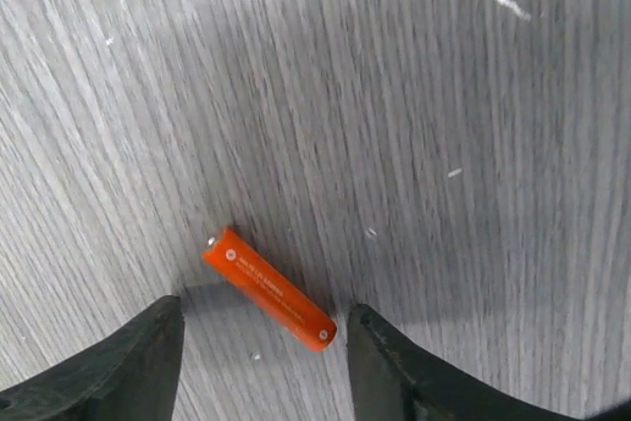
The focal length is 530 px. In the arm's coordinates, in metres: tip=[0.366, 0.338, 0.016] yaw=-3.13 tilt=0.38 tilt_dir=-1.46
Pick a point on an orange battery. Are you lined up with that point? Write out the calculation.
Orange battery: pixel (232, 258)
Spot straight below the gripper: (261, 307)
Error right in the picture ≈ -0.007 m
Error up in the picture ≈ 0.018 m
Picture right, in the arm's axes = (cos(yaw), sin(yaw)) = (cos(-3.13), sin(-3.13)) = (-1.000, -0.012)
Picture up, in the arm's axes = (-sin(yaw), cos(yaw)) = (0.012, -1.000)
Move = error right × picture right + error up × picture up = -0.007 × (-1.000, -0.012) + 0.018 × (0.012, -1.000) = (0.007, -0.018) m
Goal = tip + move = (0.366, 0.338) + (0.007, -0.018) = (0.373, 0.320) m
Length of the move = √(0.007² + (-0.018)²) = 0.019 m
Lined up (within 0.02 m)? 0.019 < 0.02, so yes
